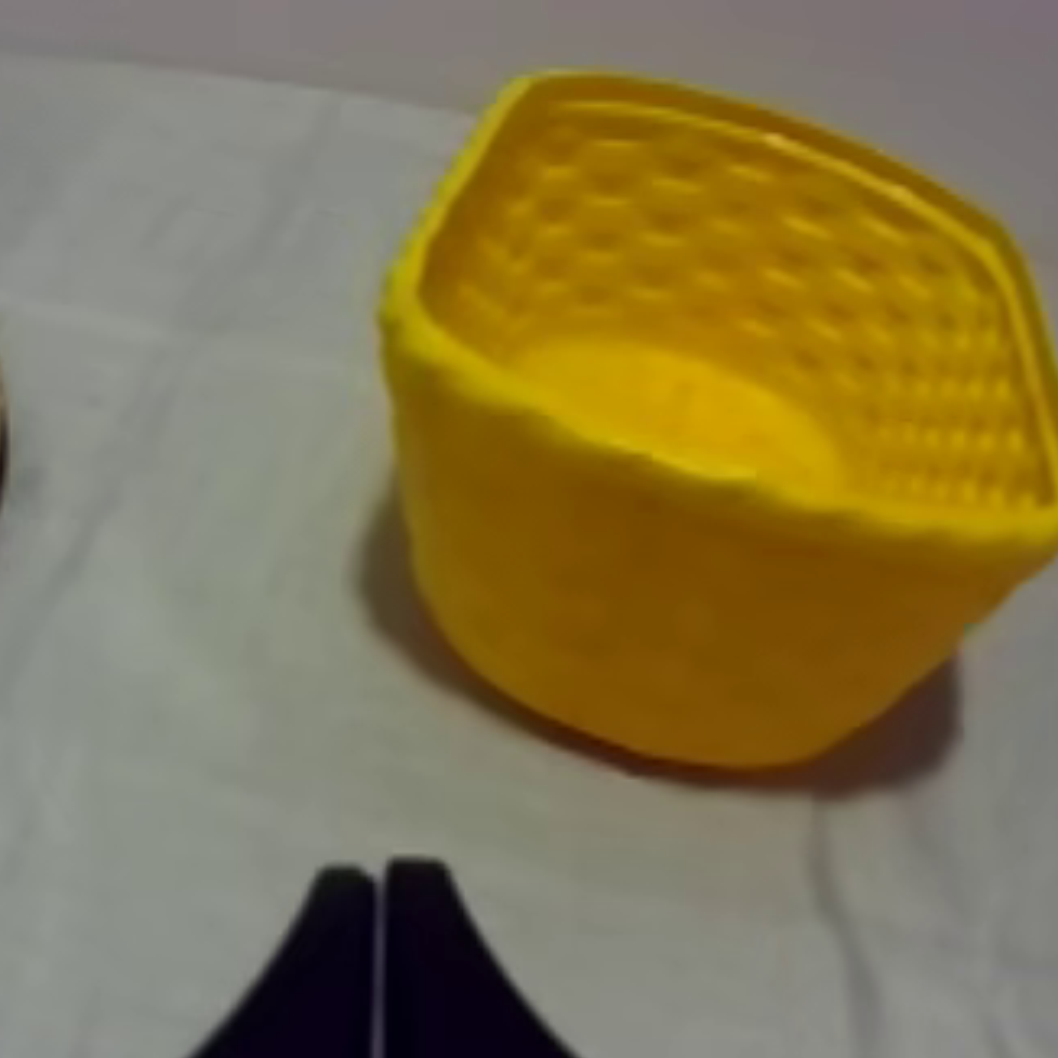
I'd like to know the width of the basket at (722, 543). Report lengths in millimetres. Number only. 162
